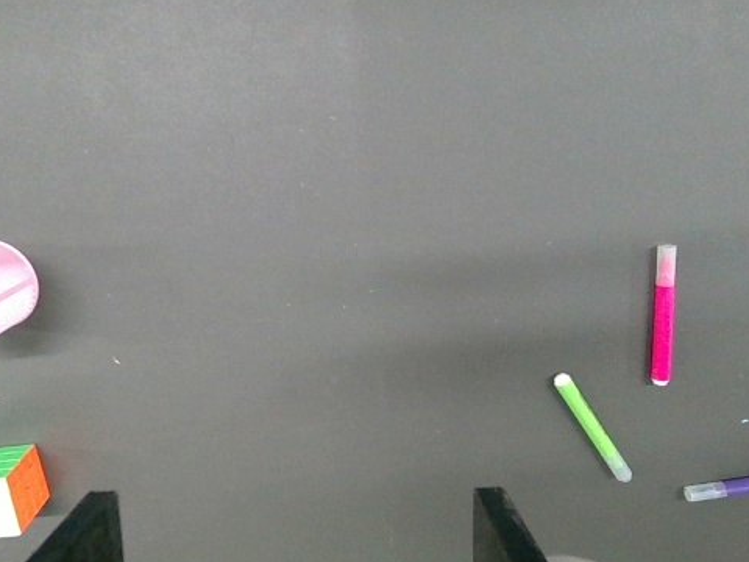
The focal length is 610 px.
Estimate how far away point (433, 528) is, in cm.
61.0
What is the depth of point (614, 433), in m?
0.579
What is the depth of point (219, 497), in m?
0.597
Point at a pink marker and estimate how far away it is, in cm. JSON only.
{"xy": [667, 250], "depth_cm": 52.8}
